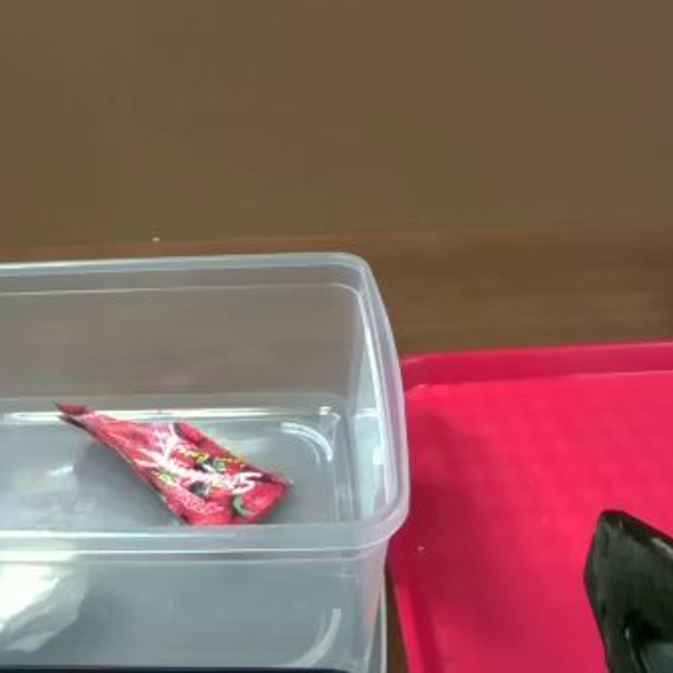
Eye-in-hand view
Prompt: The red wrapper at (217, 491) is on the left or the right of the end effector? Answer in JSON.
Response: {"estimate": "left"}

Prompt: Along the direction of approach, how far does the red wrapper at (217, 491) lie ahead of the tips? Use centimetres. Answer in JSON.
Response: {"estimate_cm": 17.7}

